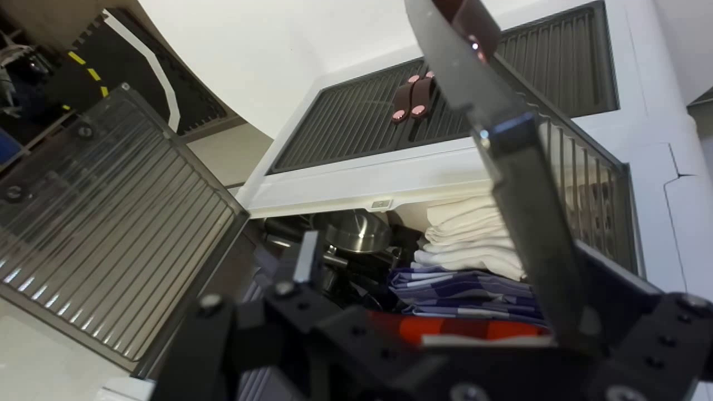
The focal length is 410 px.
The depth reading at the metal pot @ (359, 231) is 0.489m.
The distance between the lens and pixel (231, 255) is 0.478m.
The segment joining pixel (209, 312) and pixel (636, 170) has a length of 0.283m.
